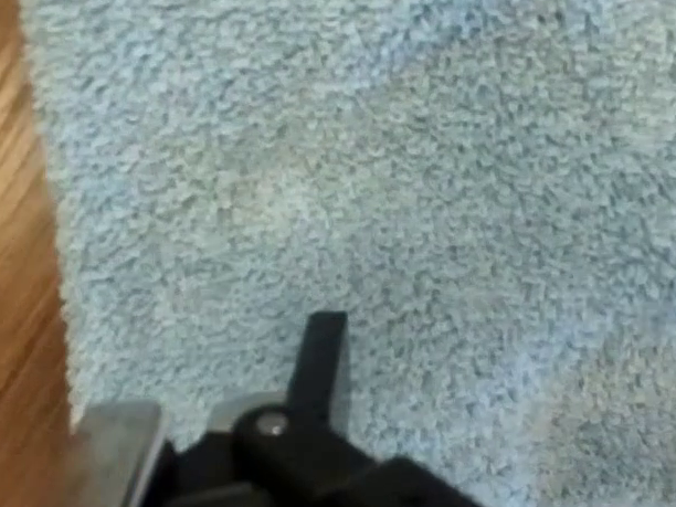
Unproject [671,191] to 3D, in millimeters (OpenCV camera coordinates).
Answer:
(74, -14, 173)

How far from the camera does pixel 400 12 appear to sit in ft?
0.537

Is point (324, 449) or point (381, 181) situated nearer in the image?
point (324, 449)

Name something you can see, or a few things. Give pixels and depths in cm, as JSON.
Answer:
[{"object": "towel", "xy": [436, 160], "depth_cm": 17.4}]

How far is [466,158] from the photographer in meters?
0.174

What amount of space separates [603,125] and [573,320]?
4.5cm

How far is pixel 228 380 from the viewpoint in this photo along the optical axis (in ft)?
0.607

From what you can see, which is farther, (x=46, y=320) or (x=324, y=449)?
(x=46, y=320)

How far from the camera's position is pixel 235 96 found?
0.168 m

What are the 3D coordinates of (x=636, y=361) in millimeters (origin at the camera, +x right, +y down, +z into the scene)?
(70, 25, 183)

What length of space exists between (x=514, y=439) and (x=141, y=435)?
101mm

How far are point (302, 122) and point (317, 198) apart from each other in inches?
0.66

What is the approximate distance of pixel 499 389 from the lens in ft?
0.604

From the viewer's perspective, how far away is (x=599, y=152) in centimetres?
17.3

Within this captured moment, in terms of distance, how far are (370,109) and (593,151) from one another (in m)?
0.050

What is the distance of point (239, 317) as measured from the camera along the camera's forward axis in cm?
18.3

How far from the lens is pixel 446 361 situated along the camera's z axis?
0.600 feet

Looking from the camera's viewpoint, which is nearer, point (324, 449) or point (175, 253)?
point (324, 449)
